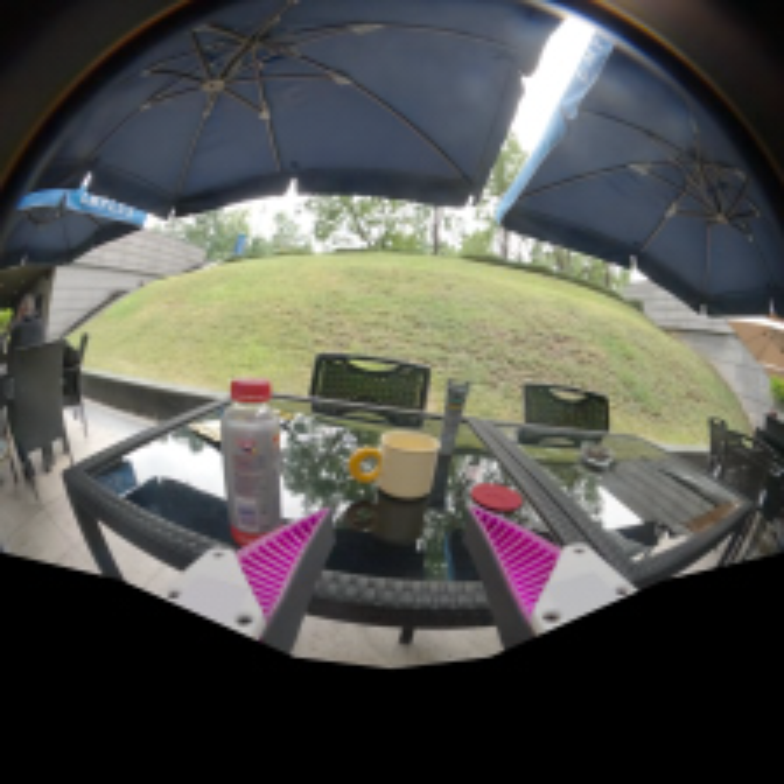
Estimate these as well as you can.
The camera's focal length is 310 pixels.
Can you estimate how wide the yellow mug near <407, 460> actually is? Tell me briefly. Just about 0.11 meters.
Next: the grassy slope near <495, 327> or the yellow mug near <407, 460>, which is closer to the camera? Tell me briefly. The nearer one is the yellow mug.
